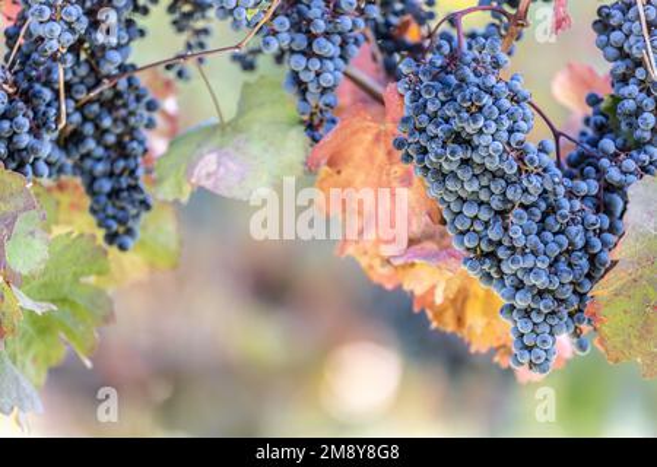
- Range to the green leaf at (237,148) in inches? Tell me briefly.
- I'd say 44.8 inches.
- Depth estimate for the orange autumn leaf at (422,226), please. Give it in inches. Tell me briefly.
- Somewhere near 42.5 inches.
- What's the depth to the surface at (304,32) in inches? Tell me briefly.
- I'd estimate 42.0 inches.
